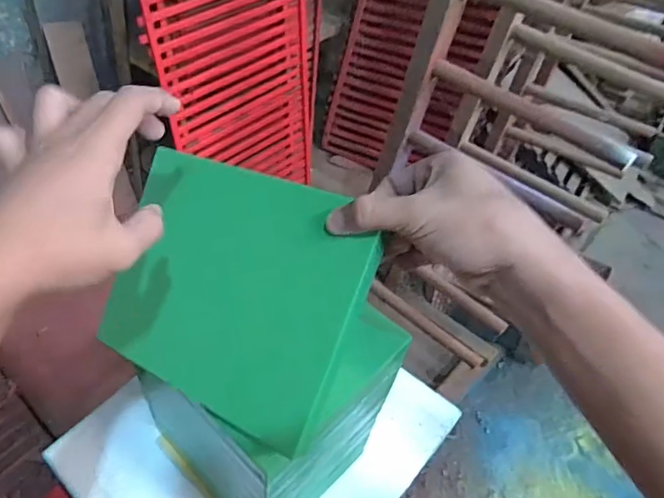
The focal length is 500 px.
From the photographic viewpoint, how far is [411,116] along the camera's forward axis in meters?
1.10

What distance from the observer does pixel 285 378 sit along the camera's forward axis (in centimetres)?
33.2

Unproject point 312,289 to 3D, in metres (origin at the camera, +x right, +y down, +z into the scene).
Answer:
(-0.015, 0.027, 0.333)

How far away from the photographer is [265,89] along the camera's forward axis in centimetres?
182.6

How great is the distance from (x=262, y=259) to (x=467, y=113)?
118.4 cm

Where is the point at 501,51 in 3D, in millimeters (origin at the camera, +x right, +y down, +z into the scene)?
(376, -456, 1287)

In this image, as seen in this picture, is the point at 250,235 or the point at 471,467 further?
the point at 471,467

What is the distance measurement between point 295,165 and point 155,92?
1.84 meters

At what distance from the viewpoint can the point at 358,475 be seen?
2.061 feet

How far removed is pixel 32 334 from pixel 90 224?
1.50 metres

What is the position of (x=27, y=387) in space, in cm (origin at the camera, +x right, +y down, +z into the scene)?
(-97.3, 44.2, 141.5)

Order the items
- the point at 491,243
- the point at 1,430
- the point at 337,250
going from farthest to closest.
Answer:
the point at 1,430, the point at 337,250, the point at 491,243

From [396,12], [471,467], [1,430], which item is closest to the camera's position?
[1,430]

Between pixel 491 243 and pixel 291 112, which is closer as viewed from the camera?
pixel 491 243

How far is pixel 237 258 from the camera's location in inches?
14.07

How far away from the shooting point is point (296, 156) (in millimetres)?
2080

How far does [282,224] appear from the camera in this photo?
348 mm

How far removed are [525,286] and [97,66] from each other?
208.5 centimetres

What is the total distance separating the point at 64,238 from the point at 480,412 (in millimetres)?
1641

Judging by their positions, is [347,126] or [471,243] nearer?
[471,243]

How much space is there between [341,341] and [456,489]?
1.36 m

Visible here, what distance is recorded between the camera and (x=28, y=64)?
1755 mm

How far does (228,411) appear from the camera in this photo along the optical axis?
341mm
